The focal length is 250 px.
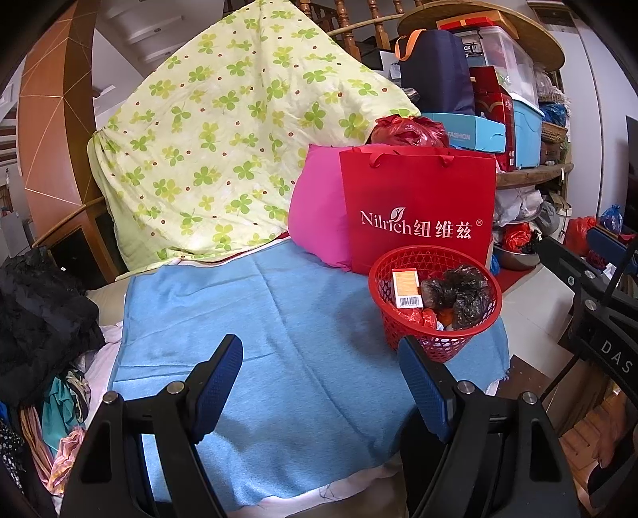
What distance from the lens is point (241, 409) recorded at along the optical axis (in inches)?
14.72

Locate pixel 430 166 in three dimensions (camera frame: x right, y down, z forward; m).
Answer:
(0.200, -0.193, 0.376)

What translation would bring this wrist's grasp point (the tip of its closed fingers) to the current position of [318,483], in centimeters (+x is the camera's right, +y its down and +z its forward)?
(0.0, 26.5, 12.4)

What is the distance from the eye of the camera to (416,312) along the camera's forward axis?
35.0cm

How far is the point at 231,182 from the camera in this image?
1.03 meters

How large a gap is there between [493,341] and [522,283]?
103.0 centimetres

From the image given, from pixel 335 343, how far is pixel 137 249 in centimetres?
109.4

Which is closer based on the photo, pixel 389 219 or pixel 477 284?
pixel 477 284

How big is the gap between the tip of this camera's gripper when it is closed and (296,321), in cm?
42.3

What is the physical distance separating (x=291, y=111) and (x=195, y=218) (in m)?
0.60

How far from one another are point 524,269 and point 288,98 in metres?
1.52

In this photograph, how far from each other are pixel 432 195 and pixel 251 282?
550mm

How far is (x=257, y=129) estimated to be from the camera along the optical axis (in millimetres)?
970

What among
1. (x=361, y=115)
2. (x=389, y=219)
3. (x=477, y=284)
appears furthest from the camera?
(x=361, y=115)

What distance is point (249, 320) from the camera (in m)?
0.57

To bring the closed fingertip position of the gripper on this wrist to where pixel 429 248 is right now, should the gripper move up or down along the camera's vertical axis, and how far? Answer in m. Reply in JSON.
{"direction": "up", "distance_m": 0.086}

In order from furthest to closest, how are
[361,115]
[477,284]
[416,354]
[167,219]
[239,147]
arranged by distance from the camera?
1. [239,147]
2. [167,219]
3. [361,115]
4. [477,284]
5. [416,354]

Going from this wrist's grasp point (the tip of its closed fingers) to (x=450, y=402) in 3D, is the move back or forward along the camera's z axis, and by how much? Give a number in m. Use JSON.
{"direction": "back", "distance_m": 0.066}

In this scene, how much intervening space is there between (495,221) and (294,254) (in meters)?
1.04

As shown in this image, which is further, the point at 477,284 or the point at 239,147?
the point at 239,147

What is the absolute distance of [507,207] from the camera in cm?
93.7

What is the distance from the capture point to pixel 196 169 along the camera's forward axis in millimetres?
955

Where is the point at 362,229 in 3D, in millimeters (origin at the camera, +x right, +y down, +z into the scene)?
(103, -105, 563)

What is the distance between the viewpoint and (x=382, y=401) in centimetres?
35.1

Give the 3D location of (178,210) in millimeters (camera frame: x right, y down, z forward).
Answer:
(-628, -286, 945)

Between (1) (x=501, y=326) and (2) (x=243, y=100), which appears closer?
(1) (x=501, y=326)

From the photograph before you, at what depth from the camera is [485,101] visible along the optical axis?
56.0 cm
